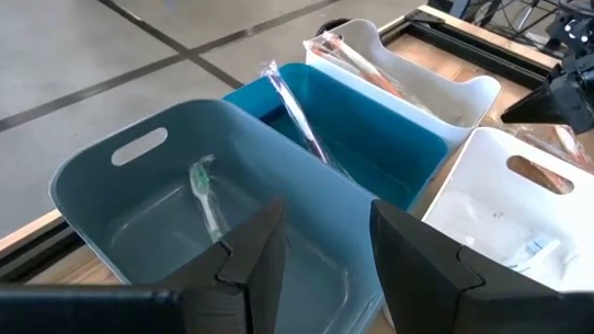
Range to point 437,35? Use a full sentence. The distance from the camera to point 437,35 is 62.6 centimetres.
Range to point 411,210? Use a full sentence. Point 411,210 lies at roughly 25.9 centimetres from the camera.
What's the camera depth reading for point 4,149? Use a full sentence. From the lens, point 4,149 is about 139.5 centimetres away.
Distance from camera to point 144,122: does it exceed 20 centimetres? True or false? true
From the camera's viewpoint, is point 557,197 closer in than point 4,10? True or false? true
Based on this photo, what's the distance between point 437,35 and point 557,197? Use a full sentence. The vector from point 437,35 to point 557,197 has a length of 40.3 centimetres.
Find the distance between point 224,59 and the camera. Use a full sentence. The depth of point 224,59 is 211.4 centimetres.
